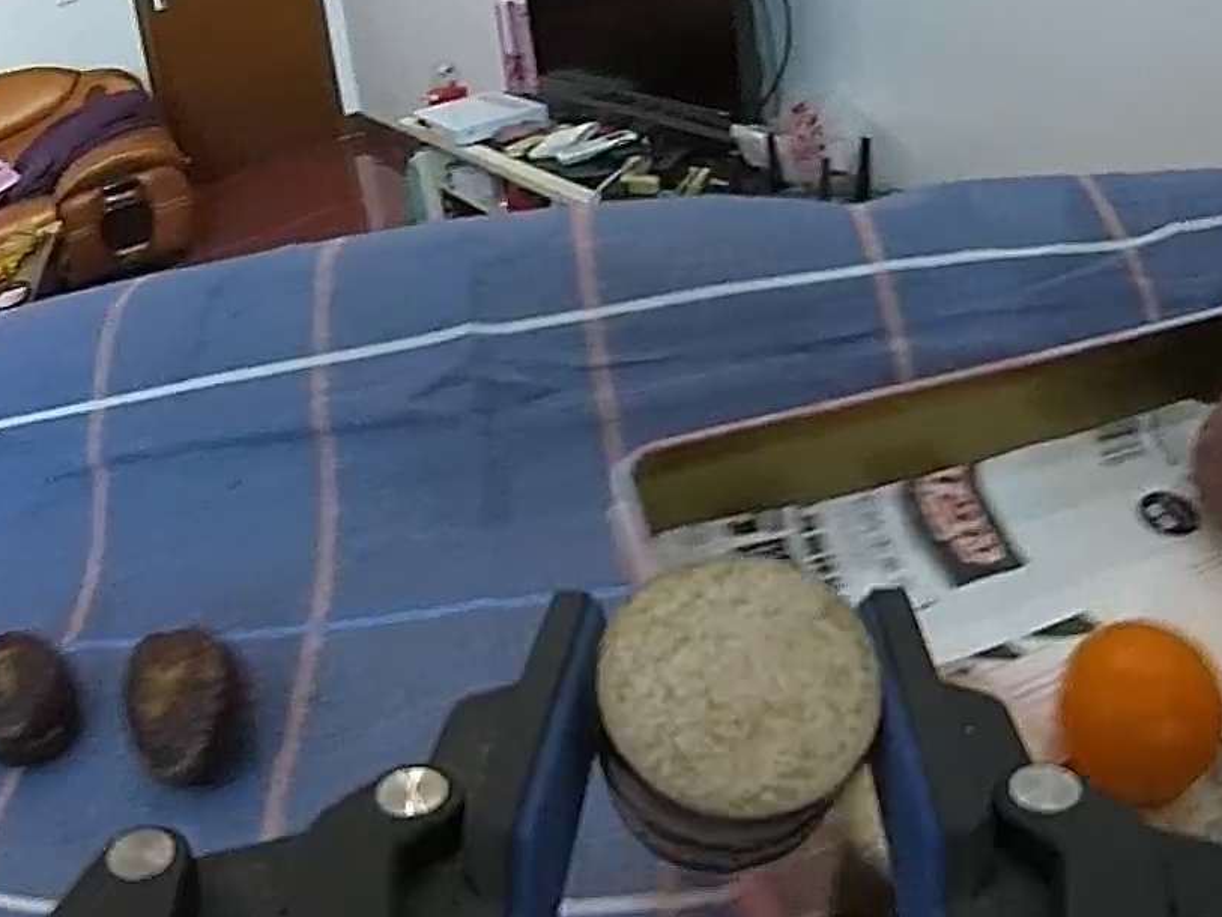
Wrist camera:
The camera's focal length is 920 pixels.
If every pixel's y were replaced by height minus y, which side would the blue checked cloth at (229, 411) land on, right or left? left
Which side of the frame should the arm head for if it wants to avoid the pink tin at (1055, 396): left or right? left
